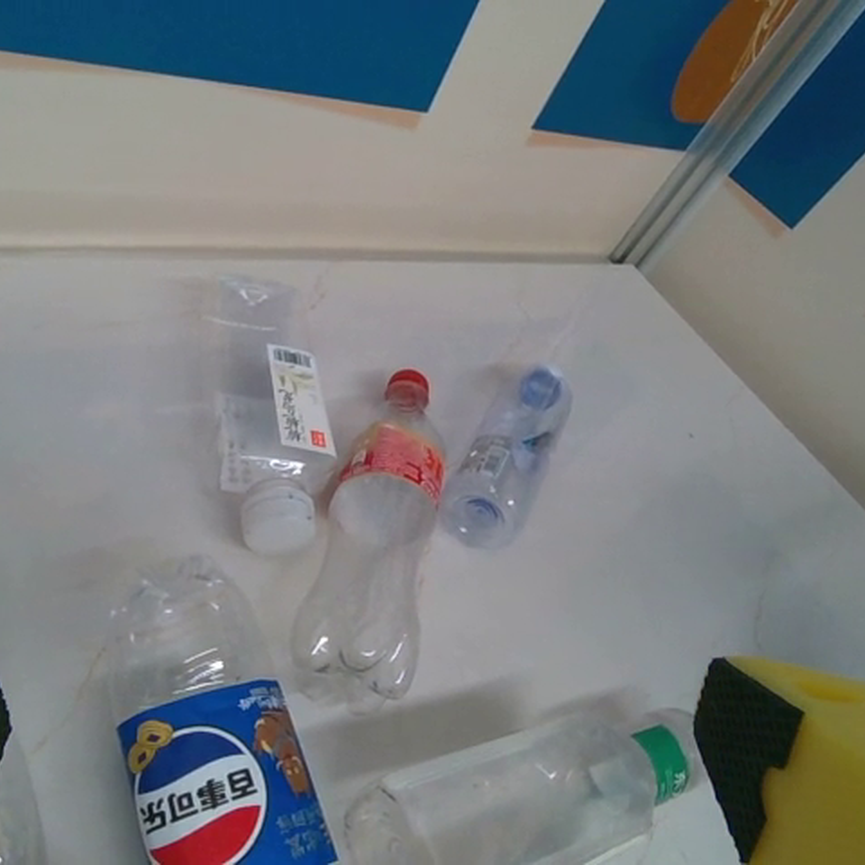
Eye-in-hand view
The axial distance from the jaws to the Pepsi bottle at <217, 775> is 12.0 centimeters.
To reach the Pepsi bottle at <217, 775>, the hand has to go left.
